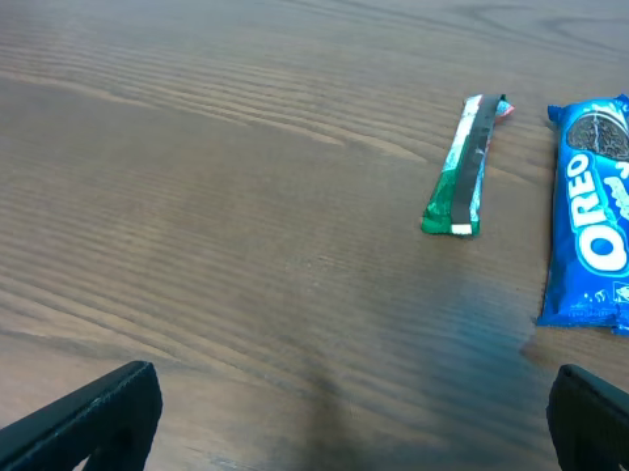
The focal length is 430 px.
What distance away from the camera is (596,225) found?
0.21 m

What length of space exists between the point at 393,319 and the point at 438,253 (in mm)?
54

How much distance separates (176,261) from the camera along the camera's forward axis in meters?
0.26

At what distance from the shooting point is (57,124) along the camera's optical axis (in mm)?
343

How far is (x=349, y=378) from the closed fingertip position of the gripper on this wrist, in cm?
12.1

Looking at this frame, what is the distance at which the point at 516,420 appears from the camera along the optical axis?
0.19 metres

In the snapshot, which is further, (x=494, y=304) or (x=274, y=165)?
(x=274, y=165)

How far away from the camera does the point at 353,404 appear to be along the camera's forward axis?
0.20 metres

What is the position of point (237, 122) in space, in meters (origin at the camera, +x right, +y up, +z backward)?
(-0.059, 0.088, -0.336)

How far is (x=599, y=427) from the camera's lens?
72 millimetres

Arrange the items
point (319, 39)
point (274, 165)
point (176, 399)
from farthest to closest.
point (319, 39)
point (274, 165)
point (176, 399)

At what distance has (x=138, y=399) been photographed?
91 mm

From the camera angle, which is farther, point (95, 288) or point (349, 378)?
point (95, 288)

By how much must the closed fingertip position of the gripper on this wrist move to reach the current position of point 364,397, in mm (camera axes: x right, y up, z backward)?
(17, -44, -109)

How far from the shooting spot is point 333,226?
0.27 m

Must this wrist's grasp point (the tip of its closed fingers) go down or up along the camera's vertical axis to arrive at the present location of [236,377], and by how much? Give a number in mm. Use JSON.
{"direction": "down", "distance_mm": 36}

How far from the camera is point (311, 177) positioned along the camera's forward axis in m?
0.30

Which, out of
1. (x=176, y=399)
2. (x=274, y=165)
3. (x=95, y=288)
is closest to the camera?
(x=176, y=399)

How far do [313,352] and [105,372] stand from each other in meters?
0.10

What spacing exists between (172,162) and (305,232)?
116 millimetres

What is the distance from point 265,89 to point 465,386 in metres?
0.28

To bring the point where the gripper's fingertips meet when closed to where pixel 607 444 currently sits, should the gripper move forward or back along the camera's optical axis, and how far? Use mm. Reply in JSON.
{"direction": "back", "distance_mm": 25}

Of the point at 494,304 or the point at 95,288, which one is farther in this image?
the point at 95,288

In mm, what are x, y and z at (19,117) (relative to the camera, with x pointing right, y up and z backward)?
(-230, 93, -350)

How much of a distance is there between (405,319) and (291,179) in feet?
0.41

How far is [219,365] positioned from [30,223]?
0.16 metres

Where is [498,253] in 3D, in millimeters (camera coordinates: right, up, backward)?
(112, -11, -250)
